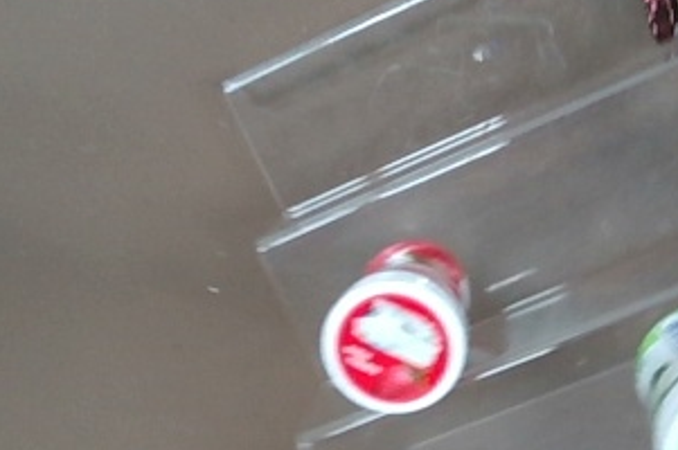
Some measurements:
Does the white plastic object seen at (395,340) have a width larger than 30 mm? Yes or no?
yes

